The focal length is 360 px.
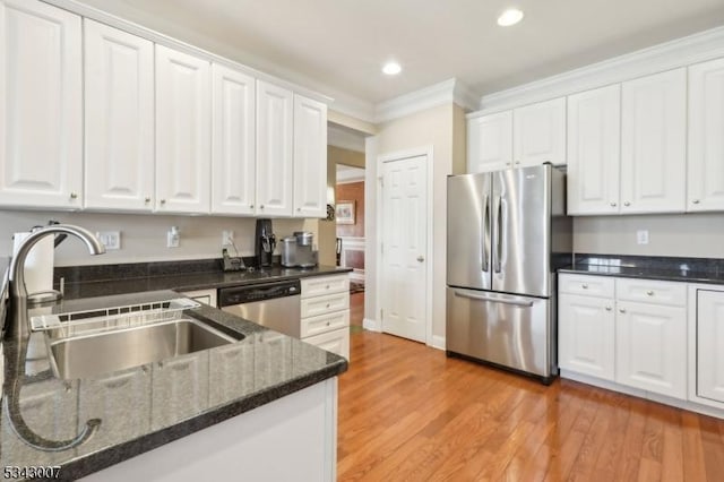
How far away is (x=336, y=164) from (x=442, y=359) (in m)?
3.91

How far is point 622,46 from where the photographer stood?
111 inches

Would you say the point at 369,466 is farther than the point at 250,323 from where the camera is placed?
Yes

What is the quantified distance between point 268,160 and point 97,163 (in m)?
1.12

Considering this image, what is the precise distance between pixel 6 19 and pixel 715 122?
4289 millimetres

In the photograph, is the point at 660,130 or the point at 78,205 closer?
the point at 78,205

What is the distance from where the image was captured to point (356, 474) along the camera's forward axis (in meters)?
1.80

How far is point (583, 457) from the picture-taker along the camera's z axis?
76.1 inches

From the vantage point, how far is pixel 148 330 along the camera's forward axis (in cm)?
130

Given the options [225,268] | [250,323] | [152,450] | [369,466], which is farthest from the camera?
[225,268]

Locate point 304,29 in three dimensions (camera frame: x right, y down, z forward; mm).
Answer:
(-420, -1551, 2615)

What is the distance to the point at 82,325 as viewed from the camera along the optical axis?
1252 mm

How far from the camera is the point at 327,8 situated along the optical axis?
2359 mm

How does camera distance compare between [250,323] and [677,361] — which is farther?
[677,361]

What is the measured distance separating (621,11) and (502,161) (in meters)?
1.41

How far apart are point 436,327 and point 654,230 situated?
2089mm

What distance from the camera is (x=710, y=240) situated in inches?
108

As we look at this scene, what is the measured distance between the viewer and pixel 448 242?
11.5 ft

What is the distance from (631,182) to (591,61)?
3.72 feet

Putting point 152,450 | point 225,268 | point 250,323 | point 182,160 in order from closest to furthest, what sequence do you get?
point 152,450
point 250,323
point 182,160
point 225,268

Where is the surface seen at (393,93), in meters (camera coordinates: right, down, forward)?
(0.34, -1.59, 3.84)

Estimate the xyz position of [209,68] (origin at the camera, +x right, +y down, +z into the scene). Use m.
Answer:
(-1.05, -1.19, 2.46)

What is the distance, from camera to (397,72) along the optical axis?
131 inches
